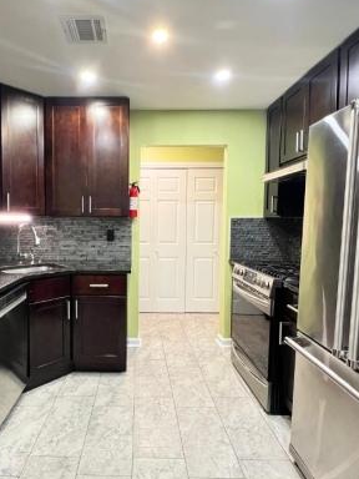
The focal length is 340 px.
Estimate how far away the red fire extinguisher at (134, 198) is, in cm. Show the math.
Edge pixels: (134, 181), (134, 219)
Actual size ≈ 37.5 cm
Size in pixels = 219 - 181 = 38 px
Depth = focal length · actual size / size in pixels = 340 · 37.5 / 38 = 335.5 cm
